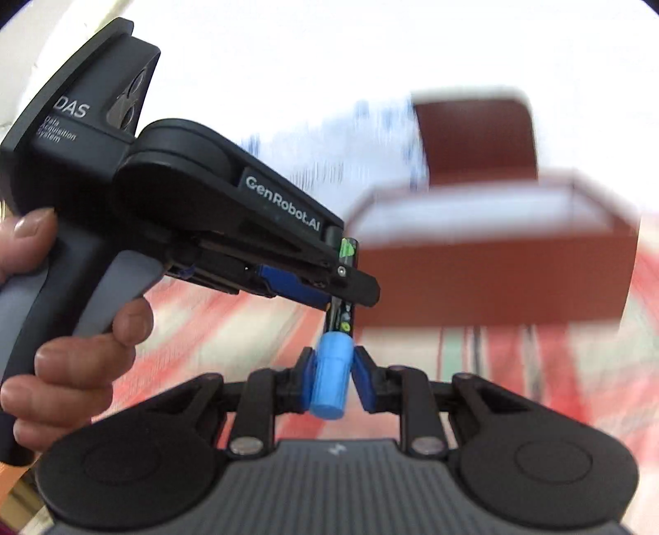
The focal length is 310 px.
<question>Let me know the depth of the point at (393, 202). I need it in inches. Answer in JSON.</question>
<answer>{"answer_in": 15.7}</answer>
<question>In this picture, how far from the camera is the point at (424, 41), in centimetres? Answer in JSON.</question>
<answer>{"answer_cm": 40.2}</answer>
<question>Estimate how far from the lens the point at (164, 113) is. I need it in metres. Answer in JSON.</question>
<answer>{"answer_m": 0.623}</answer>
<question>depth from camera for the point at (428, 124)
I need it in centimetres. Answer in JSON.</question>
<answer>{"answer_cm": 46.1}</answer>
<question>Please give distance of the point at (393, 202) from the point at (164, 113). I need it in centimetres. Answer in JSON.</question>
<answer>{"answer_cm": 67.0}</answer>
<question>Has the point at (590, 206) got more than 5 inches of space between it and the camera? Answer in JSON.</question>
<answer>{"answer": true}</answer>
